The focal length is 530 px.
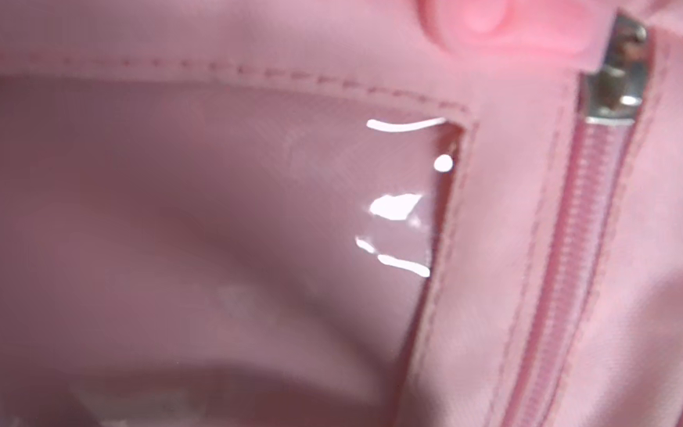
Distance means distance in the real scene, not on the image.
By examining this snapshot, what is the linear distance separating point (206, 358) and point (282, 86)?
0.166 feet

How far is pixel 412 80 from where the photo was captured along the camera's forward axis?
0.251 ft

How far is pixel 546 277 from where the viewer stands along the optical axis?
0.105 m

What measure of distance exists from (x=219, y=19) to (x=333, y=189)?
0.031 meters

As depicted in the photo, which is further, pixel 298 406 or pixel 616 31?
pixel 298 406

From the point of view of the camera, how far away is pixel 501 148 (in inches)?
3.45

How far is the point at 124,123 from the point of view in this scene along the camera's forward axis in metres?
0.073

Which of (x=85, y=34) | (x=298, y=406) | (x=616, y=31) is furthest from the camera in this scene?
(x=298, y=406)

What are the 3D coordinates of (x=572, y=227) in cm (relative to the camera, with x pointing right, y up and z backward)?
(4.0, -0.2, -10.1)

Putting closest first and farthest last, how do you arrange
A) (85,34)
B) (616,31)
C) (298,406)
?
1. (85,34)
2. (616,31)
3. (298,406)

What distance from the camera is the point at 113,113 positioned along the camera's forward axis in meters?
0.072

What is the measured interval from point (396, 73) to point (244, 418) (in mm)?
67

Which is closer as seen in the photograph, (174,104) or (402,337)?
(174,104)

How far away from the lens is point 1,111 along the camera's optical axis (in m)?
0.068

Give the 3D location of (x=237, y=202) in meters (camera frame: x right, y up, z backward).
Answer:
(-0.017, 0.002, -0.084)

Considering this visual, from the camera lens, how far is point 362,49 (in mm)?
72

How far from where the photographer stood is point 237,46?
68mm

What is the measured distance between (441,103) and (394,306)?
37 mm

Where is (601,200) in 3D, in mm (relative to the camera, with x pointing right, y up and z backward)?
(44, 3, -99)

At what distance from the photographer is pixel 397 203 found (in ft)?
0.290
